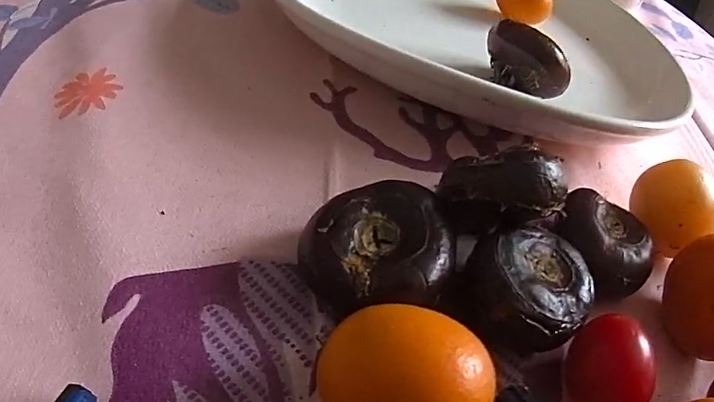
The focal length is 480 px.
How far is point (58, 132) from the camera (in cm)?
17.2
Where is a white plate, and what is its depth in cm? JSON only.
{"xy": [399, 0], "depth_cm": 25.3}
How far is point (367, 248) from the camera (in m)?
0.127
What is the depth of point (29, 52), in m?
0.211
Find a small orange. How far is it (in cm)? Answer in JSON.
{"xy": [407, 379], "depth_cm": 9.3}
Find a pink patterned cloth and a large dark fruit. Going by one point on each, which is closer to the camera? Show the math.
Pink patterned cloth: at (65, 165), depth: about 16.2 cm
Large dark fruit: at (381, 242), depth: about 12.9 cm
Compare the depths: 12.9 < 16.2
Closer: large dark fruit
